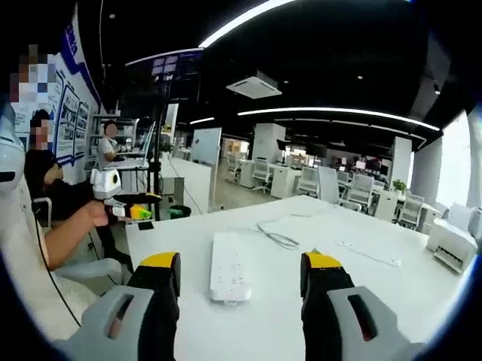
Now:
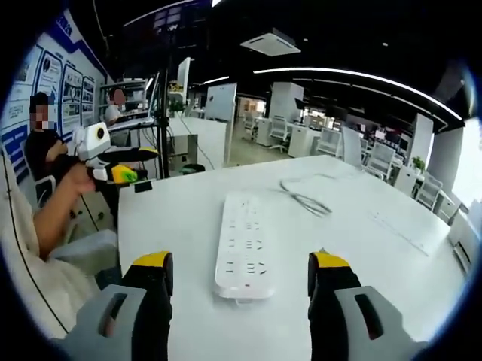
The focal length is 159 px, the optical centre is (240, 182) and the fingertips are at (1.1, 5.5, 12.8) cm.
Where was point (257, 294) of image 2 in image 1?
[239, 296]
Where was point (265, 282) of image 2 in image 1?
[244, 288]
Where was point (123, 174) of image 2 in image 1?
[140, 213]
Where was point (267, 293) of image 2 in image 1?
[246, 297]
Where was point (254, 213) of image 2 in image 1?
[236, 248]
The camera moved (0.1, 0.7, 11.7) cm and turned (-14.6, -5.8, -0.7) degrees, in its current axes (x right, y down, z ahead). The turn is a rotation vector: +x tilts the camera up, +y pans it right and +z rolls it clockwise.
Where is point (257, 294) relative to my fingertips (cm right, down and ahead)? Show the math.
Match in image 1: (239, 296)
Lens distortion: too large to triangulate
Estimated depth ≈ 14.7 cm
Right of the camera ≈ 2.0 cm
Down from the camera ≈ 12.6 cm
From the fingertips = (right, down, depth) - fingertips = (2.0, 12.6, 14.7) - (1.1, 5.5, 12.8) = (0.9, 7.1, 1.9) cm
Between the fingers? no
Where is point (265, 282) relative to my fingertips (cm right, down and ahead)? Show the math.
Match in image 1: (244, 288)
Lens distortion: too large to triangulate
Estimated depth ≈ 15.3 cm
Right of the camera ≈ 2.8 cm
Down from the camera ≈ 11.3 cm
From the fingertips = (right, down, depth) - fingertips = (2.8, 11.3, 15.3) - (1.1, 5.5, 12.8) = (1.7, 5.8, 2.5) cm
Between the fingers? no
